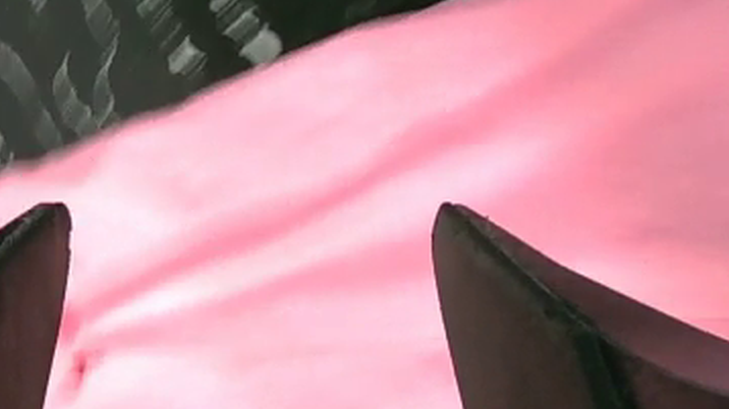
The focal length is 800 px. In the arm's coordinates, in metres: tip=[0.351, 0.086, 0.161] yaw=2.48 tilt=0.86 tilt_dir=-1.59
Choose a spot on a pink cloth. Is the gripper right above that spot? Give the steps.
Pink cloth: at (664, 100)
Going straight down, the gripper lands at: (504, 100)
Gap right in the picture ≈ 0.048 m
Gap up in the picture ≈ 0.005 m
Picture right, in the arm's axes = (cos(yaw), sin(yaw)) = (cos(2.48), sin(2.48)) = (-0.789, 0.614)
Picture up, in the arm's axes = (-sin(yaw), cos(yaw)) = (-0.614, -0.789)
Move = gap right × picture right + gap up × picture up = 0.048 × (-0.789, 0.614) + 0.005 × (-0.614, -0.789) = (-0.041, 0.026) m
Goal = tip + move = (0.351, 0.086) + (-0.041, 0.026) = (0.310, 0.112) m
Length of the move = √((-0.041)² + 0.026²) = 0.049 m
Lined up (within 0.02 m)? 0.049 ≥ 0.02, so no
